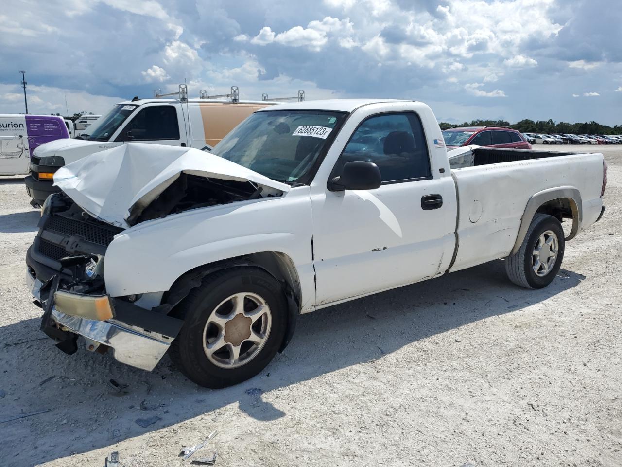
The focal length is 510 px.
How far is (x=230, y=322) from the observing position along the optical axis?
3.42 m

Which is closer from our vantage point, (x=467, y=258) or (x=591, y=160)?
(x=467, y=258)

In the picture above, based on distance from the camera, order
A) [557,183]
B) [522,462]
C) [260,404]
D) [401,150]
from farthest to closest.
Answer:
1. [557,183]
2. [401,150]
3. [260,404]
4. [522,462]

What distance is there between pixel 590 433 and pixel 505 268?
8.82ft

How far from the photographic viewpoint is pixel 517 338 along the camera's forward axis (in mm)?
4371

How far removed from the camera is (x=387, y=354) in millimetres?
4070

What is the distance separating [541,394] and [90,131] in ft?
29.5

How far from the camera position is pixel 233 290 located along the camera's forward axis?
10.9 feet

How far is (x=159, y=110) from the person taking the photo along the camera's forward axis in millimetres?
9531

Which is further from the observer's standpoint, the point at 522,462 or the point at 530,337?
the point at 530,337

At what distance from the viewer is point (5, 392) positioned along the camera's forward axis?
135 inches

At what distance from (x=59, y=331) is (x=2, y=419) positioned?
611 millimetres

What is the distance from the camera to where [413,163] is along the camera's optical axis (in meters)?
4.32

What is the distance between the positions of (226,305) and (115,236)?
845 millimetres

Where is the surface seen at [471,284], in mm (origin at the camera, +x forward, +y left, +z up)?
(5805, -1822, -582)

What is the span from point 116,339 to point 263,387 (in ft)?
3.51

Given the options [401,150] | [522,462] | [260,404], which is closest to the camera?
[522,462]

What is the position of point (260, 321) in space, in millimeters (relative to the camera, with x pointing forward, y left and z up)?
(3641, 358, -628)

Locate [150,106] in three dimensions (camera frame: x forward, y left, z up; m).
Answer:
(9.47, 2.97, 2.35)

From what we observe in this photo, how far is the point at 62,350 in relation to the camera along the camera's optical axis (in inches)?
132

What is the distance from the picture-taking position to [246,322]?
11.4 ft

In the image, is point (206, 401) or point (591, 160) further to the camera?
point (591, 160)

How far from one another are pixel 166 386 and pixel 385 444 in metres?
1.57
